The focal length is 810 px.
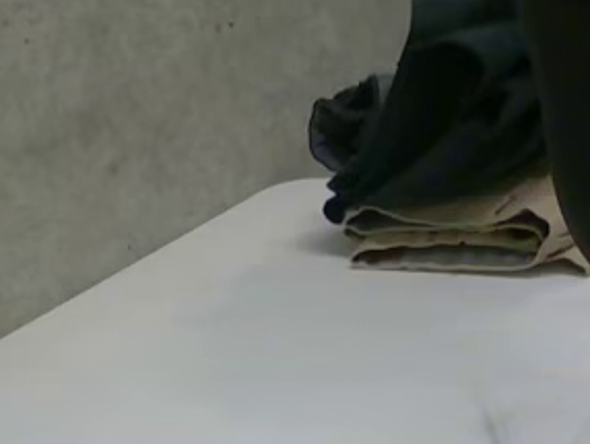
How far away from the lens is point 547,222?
575mm

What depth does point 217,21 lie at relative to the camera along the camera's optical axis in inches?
38.38

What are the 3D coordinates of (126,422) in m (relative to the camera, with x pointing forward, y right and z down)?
(0.536, -0.112, 0.133)

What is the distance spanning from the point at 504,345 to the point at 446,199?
0.486ft

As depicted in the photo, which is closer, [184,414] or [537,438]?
[537,438]

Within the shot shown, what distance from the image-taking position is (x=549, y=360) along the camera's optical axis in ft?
1.603

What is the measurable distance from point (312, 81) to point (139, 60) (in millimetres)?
294

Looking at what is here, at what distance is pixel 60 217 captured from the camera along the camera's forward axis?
0.815 m

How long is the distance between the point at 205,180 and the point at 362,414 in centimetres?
52.7

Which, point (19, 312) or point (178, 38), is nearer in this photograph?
point (19, 312)

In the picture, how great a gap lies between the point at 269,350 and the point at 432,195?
6.73 inches

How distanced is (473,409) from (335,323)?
0.160 meters

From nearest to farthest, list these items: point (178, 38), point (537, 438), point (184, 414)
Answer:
1. point (537, 438)
2. point (184, 414)
3. point (178, 38)

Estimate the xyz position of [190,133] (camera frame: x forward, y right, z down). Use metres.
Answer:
(0.944, -0.124, -0.105)

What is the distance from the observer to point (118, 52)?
86.4 cm

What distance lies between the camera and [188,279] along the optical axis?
779 millimetres

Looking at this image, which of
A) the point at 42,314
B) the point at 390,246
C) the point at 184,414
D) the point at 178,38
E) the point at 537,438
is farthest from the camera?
the point at 178,38

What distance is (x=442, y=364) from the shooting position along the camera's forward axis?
513 millimetres

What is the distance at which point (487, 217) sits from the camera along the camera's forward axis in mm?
595

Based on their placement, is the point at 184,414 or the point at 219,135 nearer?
the point at 184,414

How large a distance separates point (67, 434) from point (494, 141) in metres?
0.367

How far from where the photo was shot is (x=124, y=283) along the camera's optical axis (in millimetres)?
825

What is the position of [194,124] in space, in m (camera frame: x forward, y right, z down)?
(0.949, -0.119, -0.115)
